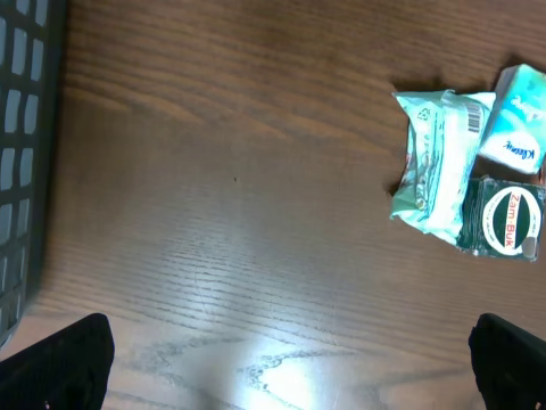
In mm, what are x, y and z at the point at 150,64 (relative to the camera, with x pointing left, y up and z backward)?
(99, 114, -302)

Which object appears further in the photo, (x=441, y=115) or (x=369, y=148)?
(x=369, y=148)

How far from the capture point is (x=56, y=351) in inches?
3.13

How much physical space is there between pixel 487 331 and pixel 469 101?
24.9cm

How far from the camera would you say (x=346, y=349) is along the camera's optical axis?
338mm

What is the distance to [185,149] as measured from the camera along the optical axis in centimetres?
31.2

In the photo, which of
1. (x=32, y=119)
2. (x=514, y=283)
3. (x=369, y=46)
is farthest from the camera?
(x=514, y=283)

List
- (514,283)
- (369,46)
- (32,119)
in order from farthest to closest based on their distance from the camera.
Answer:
(514,283), (369,46), (32,119)

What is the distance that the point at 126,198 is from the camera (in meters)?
0.317

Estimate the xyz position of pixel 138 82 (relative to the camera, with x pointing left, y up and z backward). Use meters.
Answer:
(0.109, 0.099, -0.304)

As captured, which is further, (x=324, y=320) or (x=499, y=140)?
(x=324, y=320)

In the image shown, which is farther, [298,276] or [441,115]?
[298,276]

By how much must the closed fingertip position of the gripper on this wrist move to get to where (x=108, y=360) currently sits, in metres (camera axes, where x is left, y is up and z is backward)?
(0.047, -0.007, -0.004)

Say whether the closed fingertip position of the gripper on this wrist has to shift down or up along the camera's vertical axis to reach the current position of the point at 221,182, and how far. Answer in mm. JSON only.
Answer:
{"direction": "up", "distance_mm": 53}

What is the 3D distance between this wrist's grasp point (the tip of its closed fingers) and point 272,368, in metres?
0.271

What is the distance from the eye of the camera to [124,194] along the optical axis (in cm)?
31.6

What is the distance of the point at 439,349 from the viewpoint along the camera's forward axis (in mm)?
338

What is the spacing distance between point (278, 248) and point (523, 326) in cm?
24.5

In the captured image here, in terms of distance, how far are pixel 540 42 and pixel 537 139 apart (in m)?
0.090

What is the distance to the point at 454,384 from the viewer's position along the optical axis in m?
0.344

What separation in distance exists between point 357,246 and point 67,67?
0.926 ft

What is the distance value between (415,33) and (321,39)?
0.079 meters

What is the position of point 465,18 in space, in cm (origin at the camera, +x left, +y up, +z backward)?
(-16.0, 15.5, -29.9)

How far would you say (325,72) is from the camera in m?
0.304

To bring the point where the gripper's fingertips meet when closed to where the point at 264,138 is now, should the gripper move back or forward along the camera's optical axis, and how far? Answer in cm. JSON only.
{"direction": "forward", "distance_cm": 21.6}

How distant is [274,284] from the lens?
32.8 cm

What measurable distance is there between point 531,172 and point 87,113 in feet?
1.204
